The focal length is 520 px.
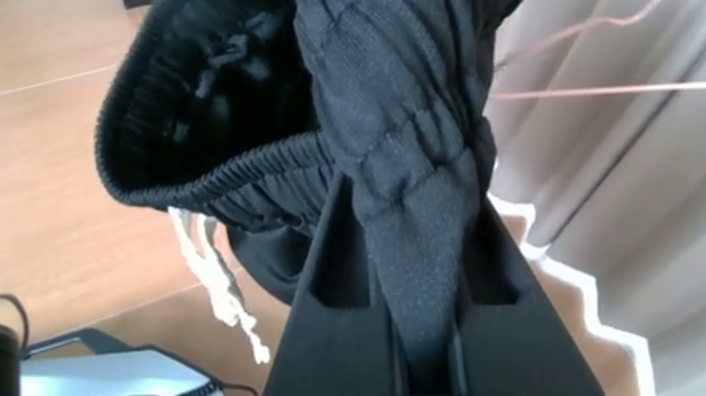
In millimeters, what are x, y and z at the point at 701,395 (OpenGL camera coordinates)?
(767, -434, -1147)

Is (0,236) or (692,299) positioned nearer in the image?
(692,299)

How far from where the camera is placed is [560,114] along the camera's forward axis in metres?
1.20

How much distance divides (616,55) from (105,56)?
151.7cm

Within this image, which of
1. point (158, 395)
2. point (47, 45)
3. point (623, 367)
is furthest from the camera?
point (47, 45)

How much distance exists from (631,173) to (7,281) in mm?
1473

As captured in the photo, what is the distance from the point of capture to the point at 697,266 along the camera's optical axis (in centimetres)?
102.7

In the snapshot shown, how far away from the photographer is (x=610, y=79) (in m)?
1.06

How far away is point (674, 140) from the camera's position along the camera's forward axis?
94.2 cm

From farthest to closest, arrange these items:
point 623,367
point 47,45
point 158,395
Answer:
point 47,45 > point 623,367 > point 158,395

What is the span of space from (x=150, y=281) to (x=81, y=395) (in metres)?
0.41

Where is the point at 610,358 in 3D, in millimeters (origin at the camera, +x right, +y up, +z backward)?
(651, -405, -1323)

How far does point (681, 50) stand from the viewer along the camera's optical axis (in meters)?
0.85

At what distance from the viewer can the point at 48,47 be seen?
1681 millimetres

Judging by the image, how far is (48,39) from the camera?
169.7cm

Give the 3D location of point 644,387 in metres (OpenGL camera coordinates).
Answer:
(0.713, -0.463, -1.281)

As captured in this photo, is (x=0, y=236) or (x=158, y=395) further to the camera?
(x=0, y=236)

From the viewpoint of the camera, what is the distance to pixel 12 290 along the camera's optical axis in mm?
1284

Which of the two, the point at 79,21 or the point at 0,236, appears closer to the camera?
the point at 0,236

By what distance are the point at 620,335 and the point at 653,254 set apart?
31.7 cm

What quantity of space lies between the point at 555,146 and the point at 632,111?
315 millimetres

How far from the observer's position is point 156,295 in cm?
131.4

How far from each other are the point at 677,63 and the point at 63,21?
1.82 m
